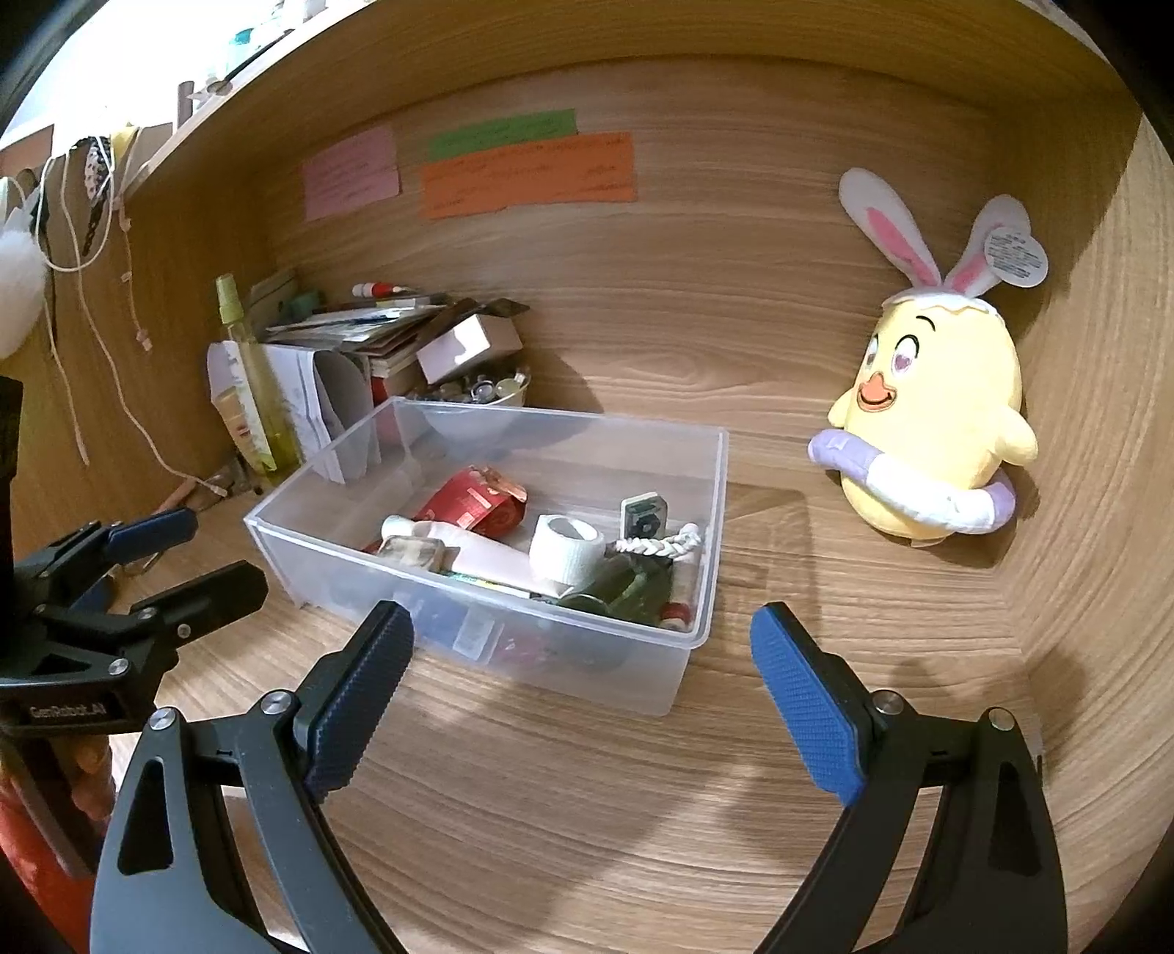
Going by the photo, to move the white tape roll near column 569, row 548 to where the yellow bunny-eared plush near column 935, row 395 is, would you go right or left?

right

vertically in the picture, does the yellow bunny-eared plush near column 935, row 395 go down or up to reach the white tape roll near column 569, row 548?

down

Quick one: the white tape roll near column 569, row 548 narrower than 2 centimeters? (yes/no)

no

